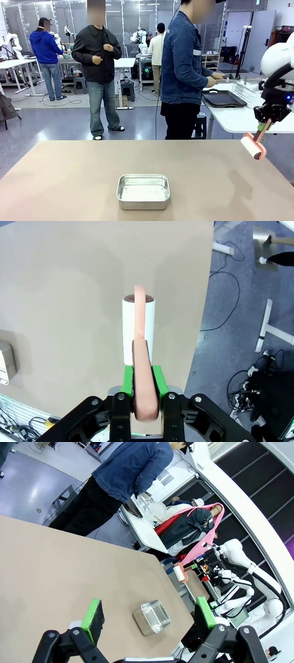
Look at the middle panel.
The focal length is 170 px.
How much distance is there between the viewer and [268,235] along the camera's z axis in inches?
38.36

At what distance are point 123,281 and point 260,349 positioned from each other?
140.4 cm

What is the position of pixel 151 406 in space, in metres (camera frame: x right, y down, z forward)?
(0.002, 0.049, 0.107)

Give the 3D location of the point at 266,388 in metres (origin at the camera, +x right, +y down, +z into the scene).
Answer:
(0.987, 0.443, 1.091)

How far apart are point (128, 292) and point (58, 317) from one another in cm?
18.0

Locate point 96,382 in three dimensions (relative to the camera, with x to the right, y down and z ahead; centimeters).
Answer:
(-13.1, 12.2, 40.6)

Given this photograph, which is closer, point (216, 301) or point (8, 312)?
point (8, 312)

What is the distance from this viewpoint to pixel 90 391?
1.361 feet

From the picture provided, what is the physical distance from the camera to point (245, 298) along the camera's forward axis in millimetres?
1136

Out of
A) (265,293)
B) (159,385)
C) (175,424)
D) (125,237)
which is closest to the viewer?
(175,424)

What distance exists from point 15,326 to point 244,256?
144.4 centimetres

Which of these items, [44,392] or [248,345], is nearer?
[44,392]

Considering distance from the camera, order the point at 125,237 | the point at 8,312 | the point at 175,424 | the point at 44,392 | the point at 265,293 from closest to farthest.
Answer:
1. the point at 175,424
2. the point at 125,237
3. the point at 8,312
4. the point at 44,392
5. the point at 265,293

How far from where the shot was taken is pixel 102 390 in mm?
413

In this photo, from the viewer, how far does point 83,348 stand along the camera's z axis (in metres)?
0.382

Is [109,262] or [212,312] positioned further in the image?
[212,312]

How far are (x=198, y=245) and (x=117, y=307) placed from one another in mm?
224

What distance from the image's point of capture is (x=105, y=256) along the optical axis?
32.4cm

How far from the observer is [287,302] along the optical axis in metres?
1.128

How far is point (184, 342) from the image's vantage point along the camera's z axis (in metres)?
0.374

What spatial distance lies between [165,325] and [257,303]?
1180 millimetres

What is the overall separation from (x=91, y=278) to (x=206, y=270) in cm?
24.8

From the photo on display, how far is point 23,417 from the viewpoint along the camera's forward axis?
65.9cm
